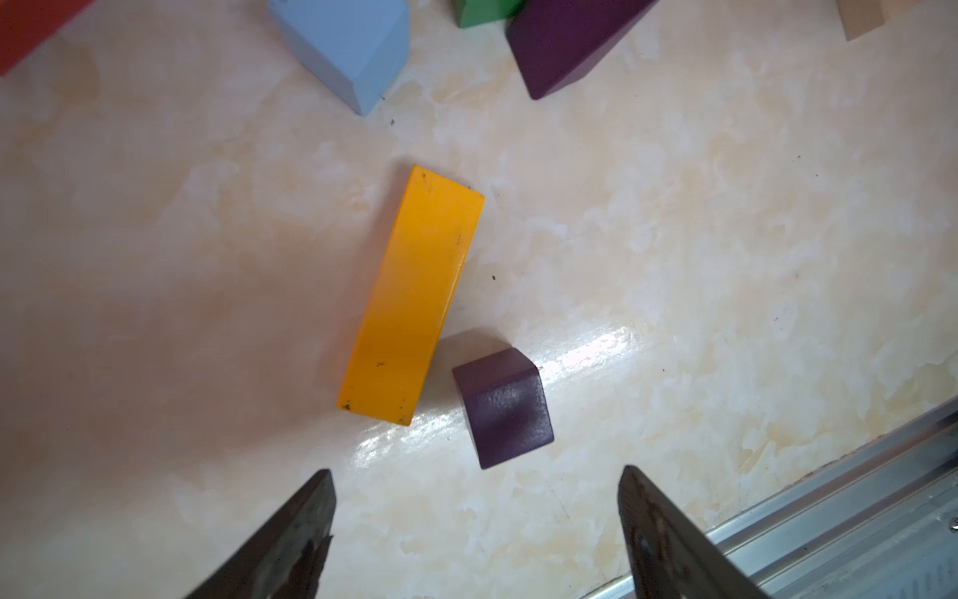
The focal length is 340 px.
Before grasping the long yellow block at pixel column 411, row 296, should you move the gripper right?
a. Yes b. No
b
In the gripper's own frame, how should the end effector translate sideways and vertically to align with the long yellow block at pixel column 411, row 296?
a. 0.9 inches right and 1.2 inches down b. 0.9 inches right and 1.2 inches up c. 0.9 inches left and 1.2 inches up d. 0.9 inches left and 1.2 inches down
c
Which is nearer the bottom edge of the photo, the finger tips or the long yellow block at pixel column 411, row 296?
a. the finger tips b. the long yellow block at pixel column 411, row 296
a
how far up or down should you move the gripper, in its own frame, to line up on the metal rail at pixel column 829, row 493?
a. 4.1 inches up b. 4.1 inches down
b
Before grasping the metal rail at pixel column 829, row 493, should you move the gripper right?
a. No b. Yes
b
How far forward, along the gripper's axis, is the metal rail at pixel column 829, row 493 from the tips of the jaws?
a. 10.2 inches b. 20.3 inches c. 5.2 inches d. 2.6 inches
d
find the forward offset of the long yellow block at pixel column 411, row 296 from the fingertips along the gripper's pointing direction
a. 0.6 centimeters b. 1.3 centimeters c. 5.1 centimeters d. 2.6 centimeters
c
